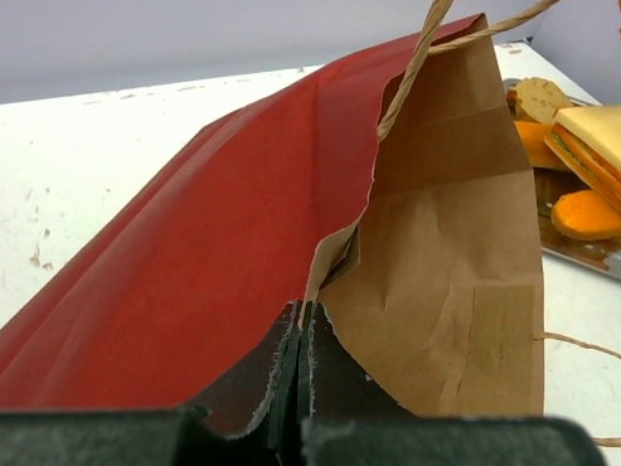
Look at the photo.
Along the camera's viewing axis, pixel (112, 87) is 24.5 inches out.
Along the camera's viewing axis, pixel (425, 396) is 11.8 inches out.
Along the camera's viewing axis, pixel (126, 39) is 23.3 inches out.
